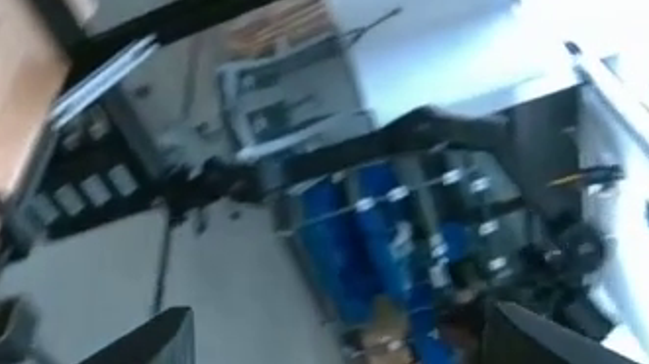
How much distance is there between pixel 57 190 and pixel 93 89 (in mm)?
222

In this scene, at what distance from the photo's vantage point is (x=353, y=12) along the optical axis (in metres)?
5.03

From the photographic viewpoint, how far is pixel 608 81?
3.49m

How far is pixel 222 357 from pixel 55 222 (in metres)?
2.35

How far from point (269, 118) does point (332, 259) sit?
2174 mm

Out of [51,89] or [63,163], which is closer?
[51,89]

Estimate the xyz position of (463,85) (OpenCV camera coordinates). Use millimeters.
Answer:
(996, -691, 4697)

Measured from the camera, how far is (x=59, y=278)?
6.763ft

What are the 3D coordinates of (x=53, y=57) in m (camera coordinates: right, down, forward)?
(-0.319, -0.146, 0.739)

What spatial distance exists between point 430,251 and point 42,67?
191.37 inches

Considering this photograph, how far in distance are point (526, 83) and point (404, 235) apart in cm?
151.4

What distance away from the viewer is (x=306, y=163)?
896 mm

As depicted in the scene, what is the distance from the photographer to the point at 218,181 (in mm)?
910

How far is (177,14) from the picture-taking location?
2.468 ft

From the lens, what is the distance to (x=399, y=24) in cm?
503.9

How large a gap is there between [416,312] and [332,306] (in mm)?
756

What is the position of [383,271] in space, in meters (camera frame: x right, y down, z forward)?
(0.492, 0.763, 5.386)

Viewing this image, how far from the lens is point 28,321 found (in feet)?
1.46

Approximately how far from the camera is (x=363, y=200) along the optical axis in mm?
5097
